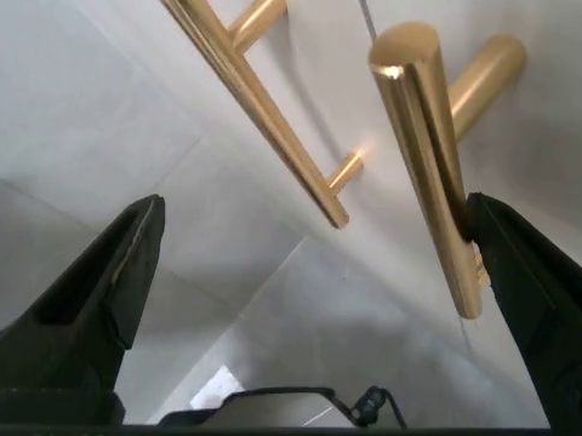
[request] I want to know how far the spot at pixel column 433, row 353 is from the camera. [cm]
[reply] 72.3 cm
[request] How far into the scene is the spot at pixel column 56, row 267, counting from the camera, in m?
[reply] 0.719 m
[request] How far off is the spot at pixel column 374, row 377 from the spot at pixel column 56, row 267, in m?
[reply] 0.631 m
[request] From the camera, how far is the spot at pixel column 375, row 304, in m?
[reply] 0.812 m
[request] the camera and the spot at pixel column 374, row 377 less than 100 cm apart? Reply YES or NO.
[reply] YES
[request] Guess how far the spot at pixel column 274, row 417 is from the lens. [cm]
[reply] 55.6 cm
